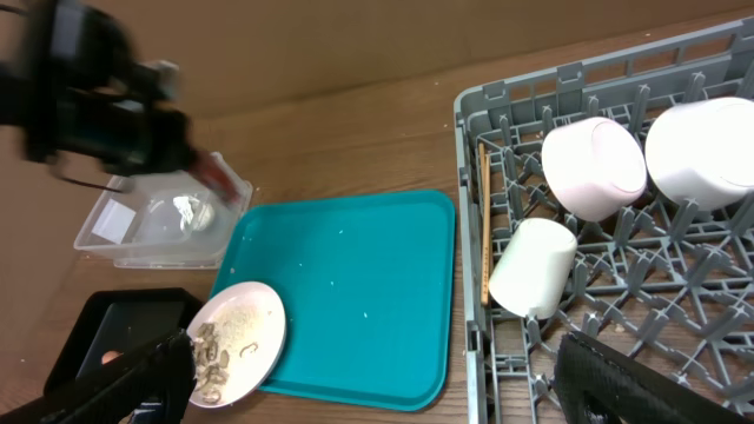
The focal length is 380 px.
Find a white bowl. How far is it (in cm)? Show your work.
Position in the image: (700, 137)
Opposite edges: (699, 101), (699, 209)
Size in the image = 209 - 101 = 108 px
True size ≈ 10.9 cm
Depth = focal length · true size / size in the image = 380 · 10.9 / 108 = 38.4 cm
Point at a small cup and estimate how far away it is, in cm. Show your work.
Position in the image: (530, 275)
Opposite edges: (516, 313), (549, 220)
Size in the image = √((549 - 516)² + (313 - 220)²) = 99 px
True size ≈ 10.1 cm
Depth = focal length · true size / size in the image = 380 · 10.1 / 99 = 38.8 cm
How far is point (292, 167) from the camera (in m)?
0.76
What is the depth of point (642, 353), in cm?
38.2
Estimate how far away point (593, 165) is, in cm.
39.2
